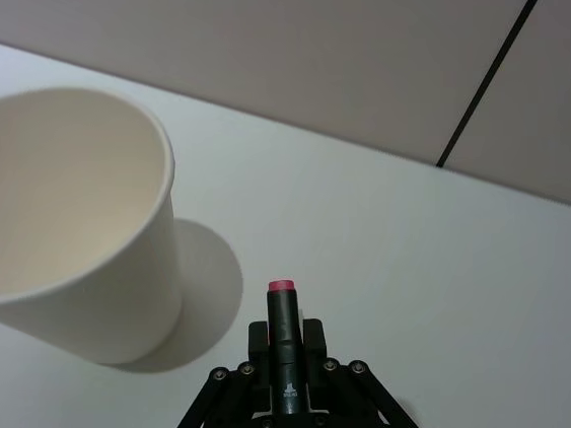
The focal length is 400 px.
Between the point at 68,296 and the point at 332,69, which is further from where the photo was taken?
the point at 332,69

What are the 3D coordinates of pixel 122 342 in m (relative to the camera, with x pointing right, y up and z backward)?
(-0.071, -0.056, -0.172)

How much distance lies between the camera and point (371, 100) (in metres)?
0.272

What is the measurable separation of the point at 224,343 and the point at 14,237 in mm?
115

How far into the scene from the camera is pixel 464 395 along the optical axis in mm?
209

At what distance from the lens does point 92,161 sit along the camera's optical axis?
178 mm

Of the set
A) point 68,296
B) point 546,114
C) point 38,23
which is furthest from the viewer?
point 38,23

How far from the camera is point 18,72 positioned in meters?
0.330

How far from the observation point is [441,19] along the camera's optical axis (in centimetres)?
21.8

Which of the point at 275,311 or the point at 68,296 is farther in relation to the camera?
the point at 275,311

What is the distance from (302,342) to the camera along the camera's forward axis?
15.6 centimetres

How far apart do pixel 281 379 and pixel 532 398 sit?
151 mm

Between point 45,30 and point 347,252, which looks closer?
point 347,252

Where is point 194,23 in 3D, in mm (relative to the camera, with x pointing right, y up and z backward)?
(-61, 128, -267)

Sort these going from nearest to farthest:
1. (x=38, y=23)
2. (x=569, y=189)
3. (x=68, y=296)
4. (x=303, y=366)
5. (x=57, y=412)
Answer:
(x=68, y=296) → (x=303, y=366) → (x=57, y=412) → (x=569, y=189) → (x=38, y=23)

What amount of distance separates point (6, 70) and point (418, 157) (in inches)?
13.62

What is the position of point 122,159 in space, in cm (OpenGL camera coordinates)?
(-7.2, 2.4, -17.4)

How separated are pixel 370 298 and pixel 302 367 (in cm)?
9.8

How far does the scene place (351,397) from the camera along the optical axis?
5.22 inches

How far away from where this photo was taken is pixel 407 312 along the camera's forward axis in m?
0.233

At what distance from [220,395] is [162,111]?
23.9 centimetres

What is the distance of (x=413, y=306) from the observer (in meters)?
0.235

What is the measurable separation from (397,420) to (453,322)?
123mm
